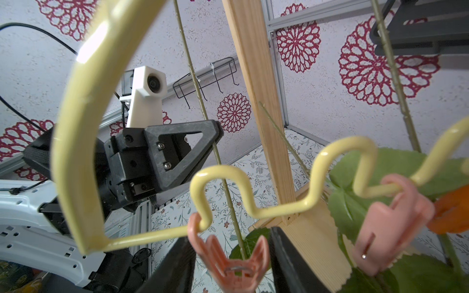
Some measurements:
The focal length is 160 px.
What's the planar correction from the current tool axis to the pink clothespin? You'd go 0.3 centimetres to the left and 1.0 centimetres down.
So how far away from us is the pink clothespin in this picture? Maybe 9.2 centimetres.
